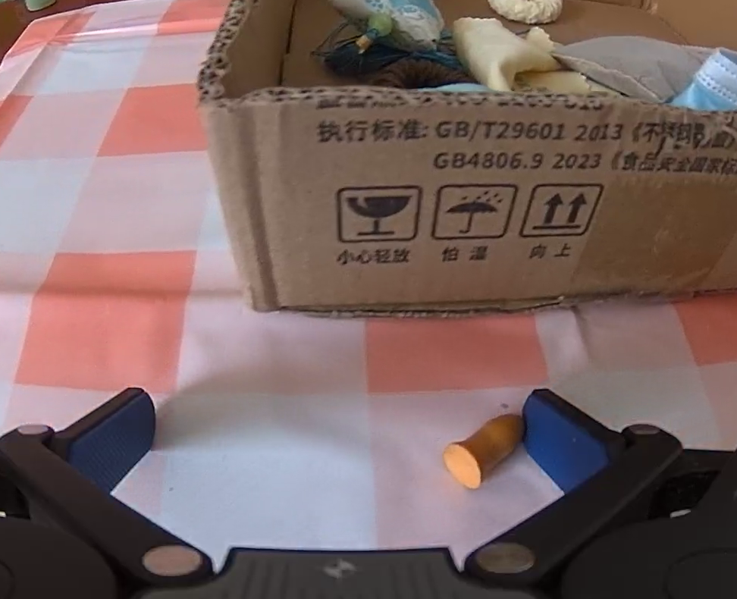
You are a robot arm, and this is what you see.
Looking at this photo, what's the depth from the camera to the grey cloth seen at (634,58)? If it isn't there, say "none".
From where the picture was taken, the grey cloth seen at (634,58) is about 20cm away.
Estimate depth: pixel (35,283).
The distance from the camera to pixel (35,283) is 18cm.
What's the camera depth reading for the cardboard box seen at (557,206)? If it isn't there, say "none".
The cardboard box seen at (557,206) is at a depth of 14cm.
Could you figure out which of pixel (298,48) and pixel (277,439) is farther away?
In terms of distance to the camera, between pixel (298,48) and pixel (277,439) the larger belongs to pixel (298,48).
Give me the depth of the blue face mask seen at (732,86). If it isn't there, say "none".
The estimated depth of the blue face mask seen at (732,86) from the camera is 16cm.
